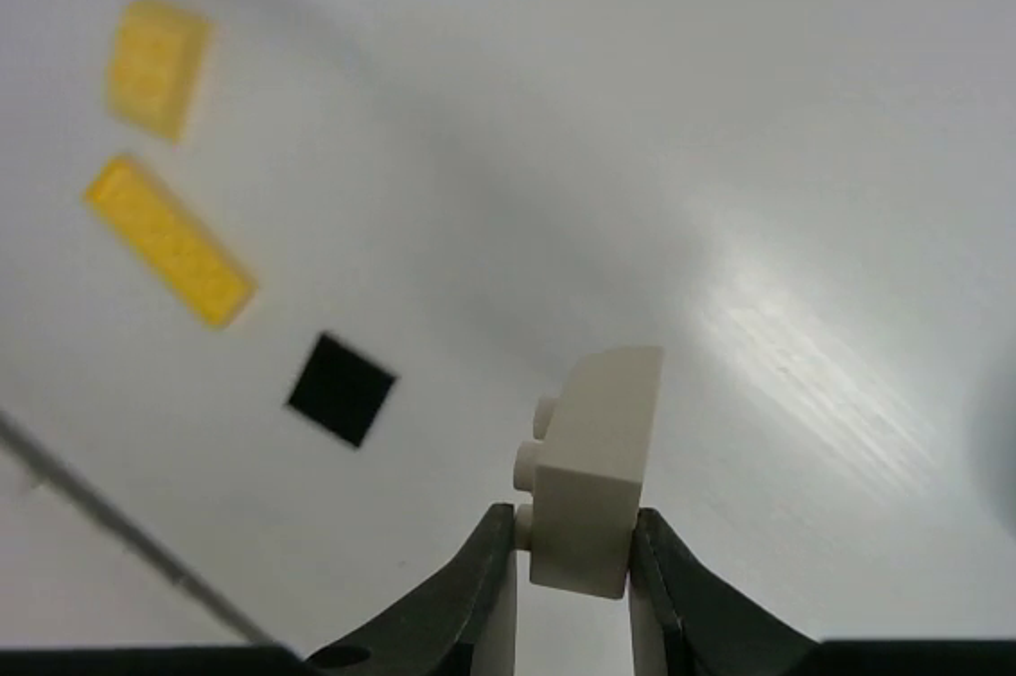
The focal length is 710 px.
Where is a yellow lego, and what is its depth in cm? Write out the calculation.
Position in the image: (130, 196)
Edges: (103, 171), (238, 310)
Span in the image = √((238 − 103)² + (310 − 171)²) = 194 px
True span ≈ 10.1 cm
Distance = focal length × true span / span in the image = 710 × 10.1 / 194 = 37.0 cm
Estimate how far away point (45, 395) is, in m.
0.40
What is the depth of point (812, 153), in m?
0.33
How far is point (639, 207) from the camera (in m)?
0.34
